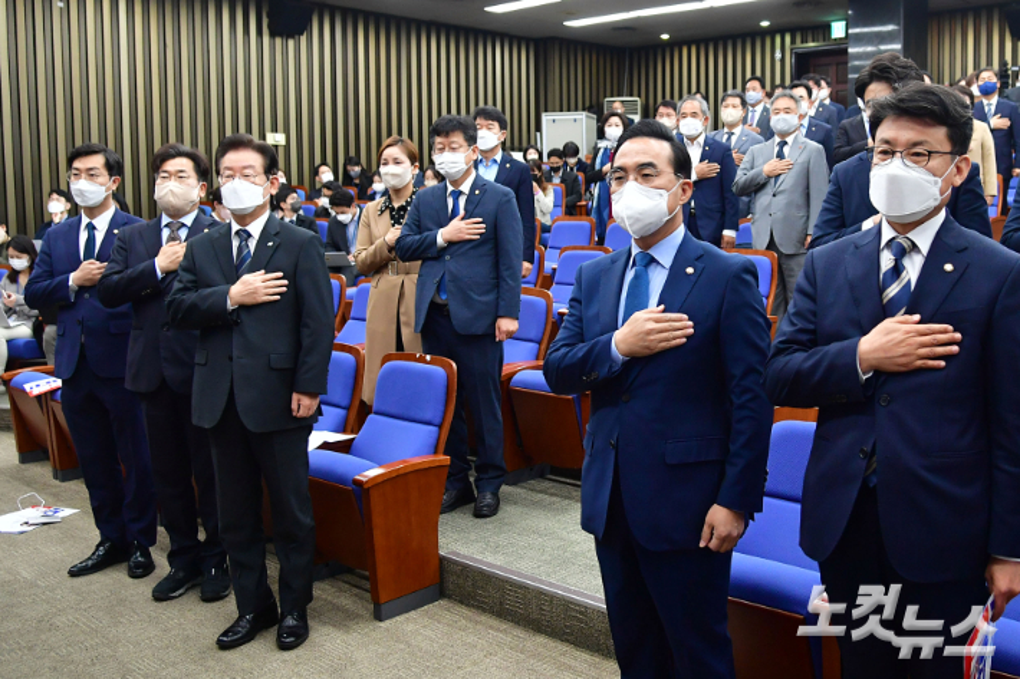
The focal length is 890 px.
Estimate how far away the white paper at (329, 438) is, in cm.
330.9
